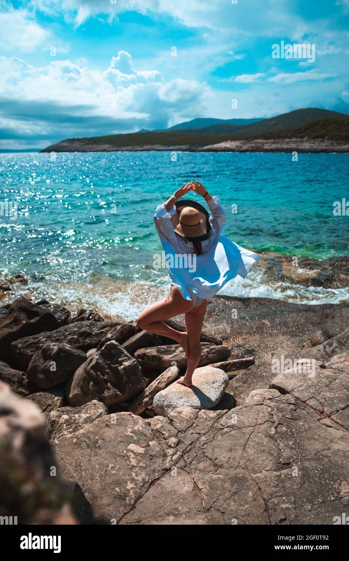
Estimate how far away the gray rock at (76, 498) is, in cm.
262.3
